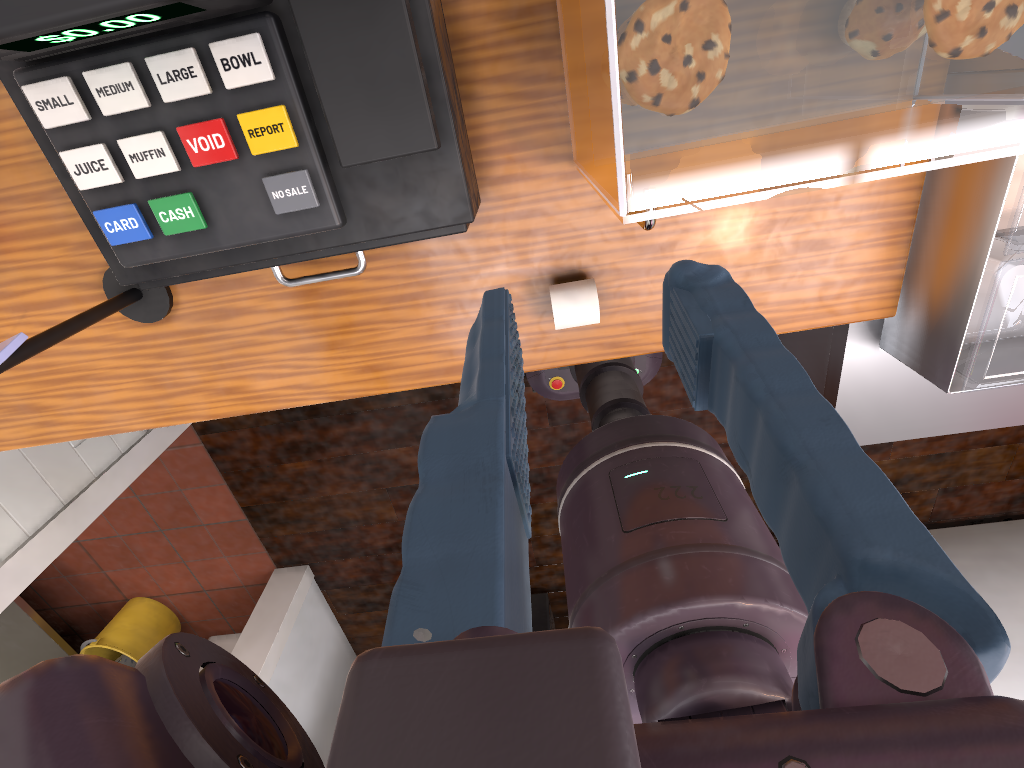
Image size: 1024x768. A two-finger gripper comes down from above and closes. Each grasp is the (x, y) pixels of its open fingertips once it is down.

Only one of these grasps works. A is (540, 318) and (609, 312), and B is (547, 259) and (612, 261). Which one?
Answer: A

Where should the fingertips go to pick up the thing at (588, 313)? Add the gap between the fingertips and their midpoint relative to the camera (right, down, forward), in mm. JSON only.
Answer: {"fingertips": [[542, 304], [603, 296]], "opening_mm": 74, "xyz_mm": [75, -102, 610]}

